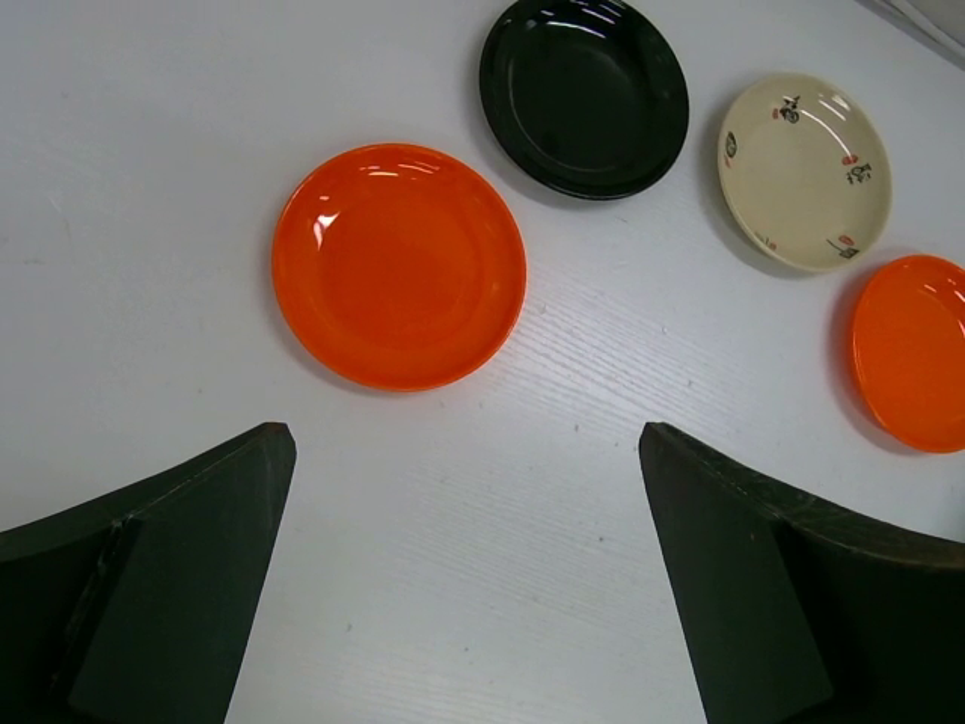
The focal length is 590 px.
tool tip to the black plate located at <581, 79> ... 33.8 cm.
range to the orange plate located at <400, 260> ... 35.9 cm.
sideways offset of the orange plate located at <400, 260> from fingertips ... Left 4.6 cm.
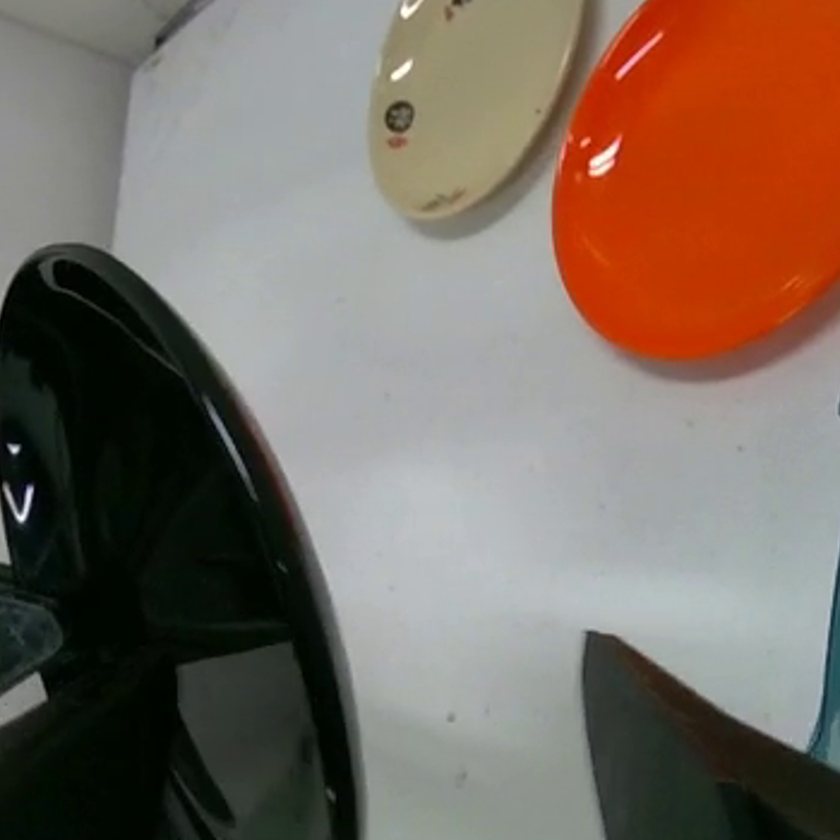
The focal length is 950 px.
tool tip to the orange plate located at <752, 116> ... 27.6 cm.
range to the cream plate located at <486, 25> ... 45.5 cm.
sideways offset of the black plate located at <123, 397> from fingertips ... Left 5.3 cm.
